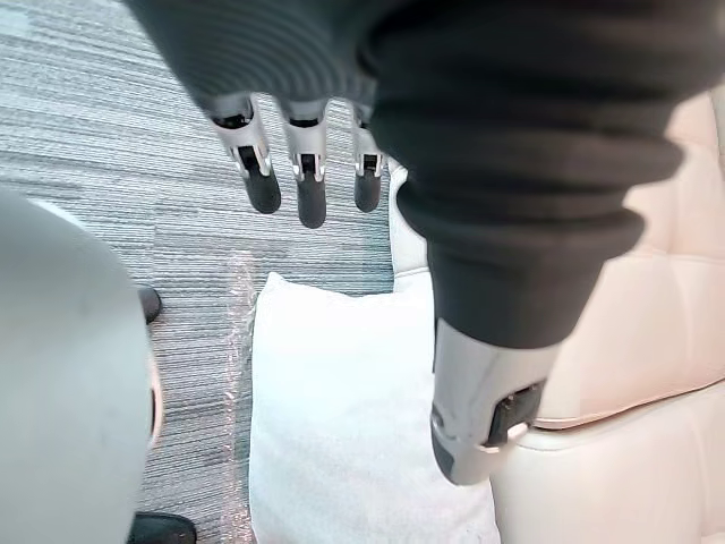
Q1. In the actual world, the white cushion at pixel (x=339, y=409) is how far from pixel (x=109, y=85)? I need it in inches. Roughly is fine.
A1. 23

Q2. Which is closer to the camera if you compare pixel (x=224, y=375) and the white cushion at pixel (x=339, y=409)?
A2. white cushion at pixel (x=339, y=409)

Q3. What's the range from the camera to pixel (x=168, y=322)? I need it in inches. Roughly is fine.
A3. 20

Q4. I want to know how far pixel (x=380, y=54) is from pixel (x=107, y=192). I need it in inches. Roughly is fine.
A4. 23

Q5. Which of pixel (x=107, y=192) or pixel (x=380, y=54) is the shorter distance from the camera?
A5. pixel (x=380, y=54)

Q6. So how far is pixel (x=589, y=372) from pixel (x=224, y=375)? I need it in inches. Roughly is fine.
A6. 19

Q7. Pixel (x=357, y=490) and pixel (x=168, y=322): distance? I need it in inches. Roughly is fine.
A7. 14

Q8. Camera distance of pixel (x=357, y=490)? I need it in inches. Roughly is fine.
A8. 14

